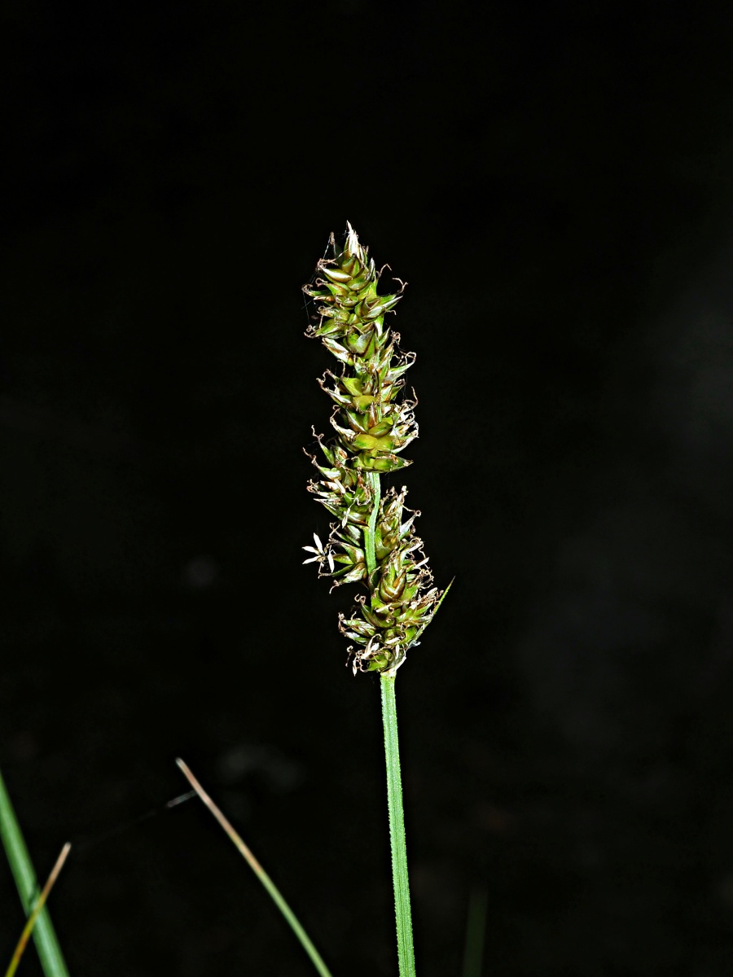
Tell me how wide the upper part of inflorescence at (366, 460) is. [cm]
0.9 cm.

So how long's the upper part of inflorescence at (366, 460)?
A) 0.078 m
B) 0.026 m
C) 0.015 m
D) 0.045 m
D)

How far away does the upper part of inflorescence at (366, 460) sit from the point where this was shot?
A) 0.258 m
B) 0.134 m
B)

